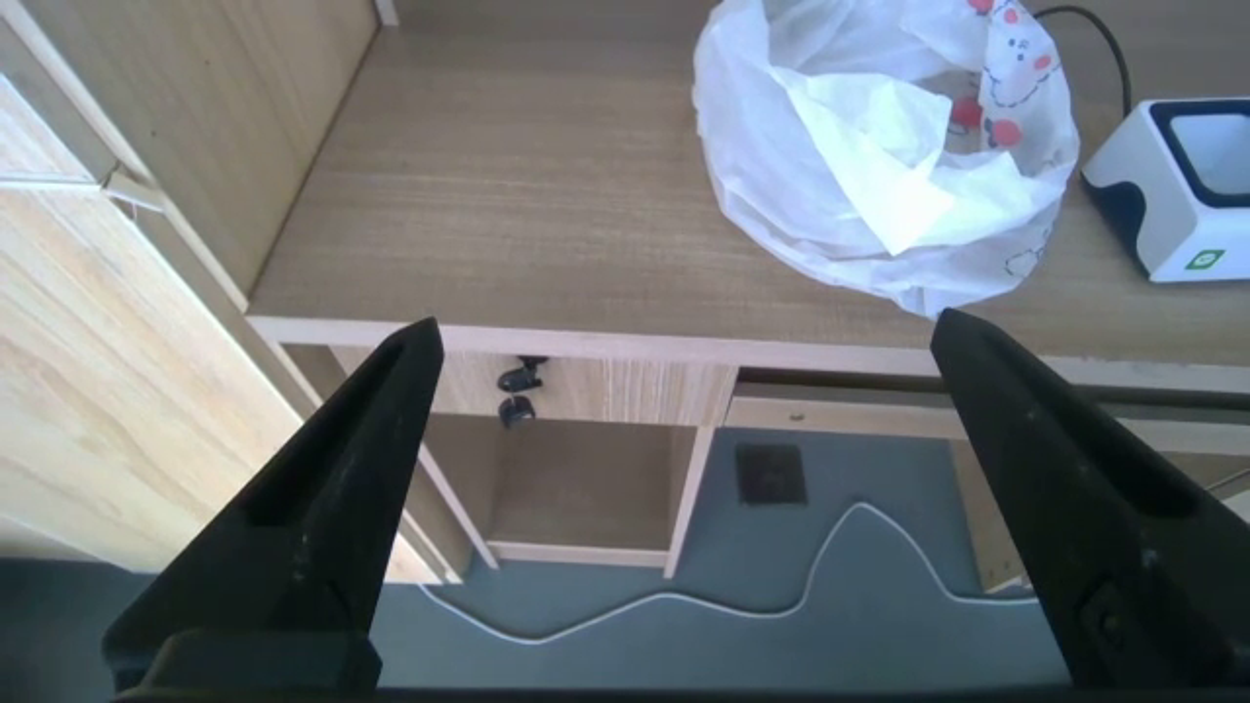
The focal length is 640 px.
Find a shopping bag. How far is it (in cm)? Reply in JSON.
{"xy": [881, 159], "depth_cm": 34.8}
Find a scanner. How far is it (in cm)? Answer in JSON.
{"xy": [1192, 186], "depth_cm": 39.6}
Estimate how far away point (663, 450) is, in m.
0.973
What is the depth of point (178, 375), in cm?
43.5
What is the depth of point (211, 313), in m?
0.374
